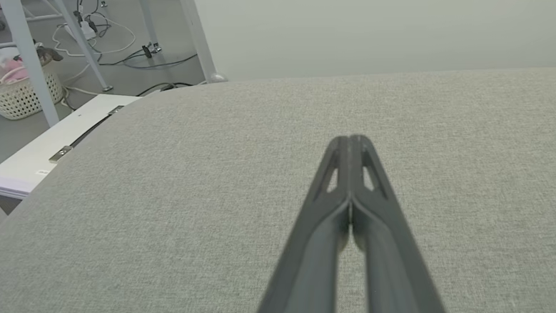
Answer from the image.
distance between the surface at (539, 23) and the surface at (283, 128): 0.541m
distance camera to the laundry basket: 1.300m
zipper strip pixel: not visible
